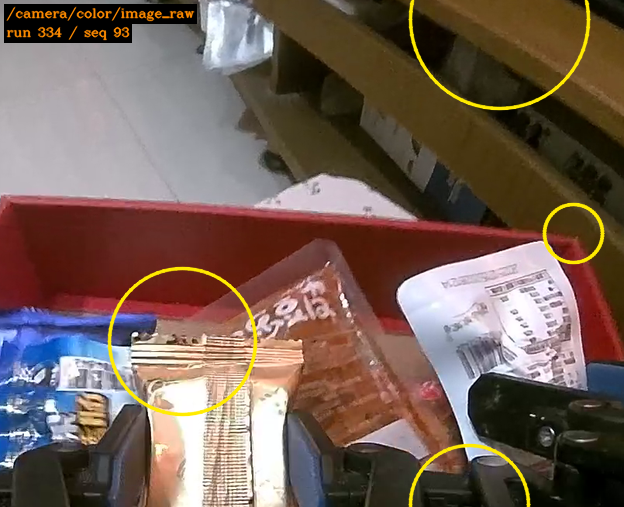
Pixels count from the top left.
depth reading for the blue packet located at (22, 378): 16cm.
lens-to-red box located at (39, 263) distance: 27cm.
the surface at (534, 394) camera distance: 14cm.
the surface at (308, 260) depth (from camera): 25cm.
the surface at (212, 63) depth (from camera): 81cm.
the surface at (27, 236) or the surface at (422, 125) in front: The surface at (27, 236).
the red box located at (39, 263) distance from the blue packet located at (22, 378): 12cm.
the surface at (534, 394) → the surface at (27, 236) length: 23cm.
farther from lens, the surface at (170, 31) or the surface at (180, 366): The surface at (170, 31).
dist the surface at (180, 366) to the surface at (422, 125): 36cm.
